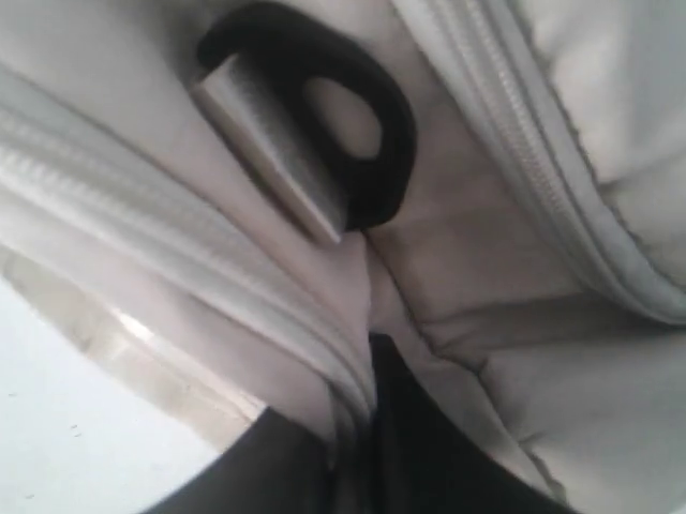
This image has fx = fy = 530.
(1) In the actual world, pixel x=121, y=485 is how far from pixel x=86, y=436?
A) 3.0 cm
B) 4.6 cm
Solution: A
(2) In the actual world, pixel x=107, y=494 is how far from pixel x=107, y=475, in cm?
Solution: 0.9 cm
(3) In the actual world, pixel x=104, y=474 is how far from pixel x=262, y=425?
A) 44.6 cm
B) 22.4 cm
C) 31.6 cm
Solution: B
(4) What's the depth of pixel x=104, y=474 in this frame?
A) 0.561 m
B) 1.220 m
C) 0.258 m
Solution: C
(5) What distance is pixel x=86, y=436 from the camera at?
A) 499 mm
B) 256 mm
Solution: B
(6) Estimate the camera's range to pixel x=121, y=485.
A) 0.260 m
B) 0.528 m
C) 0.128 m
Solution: A
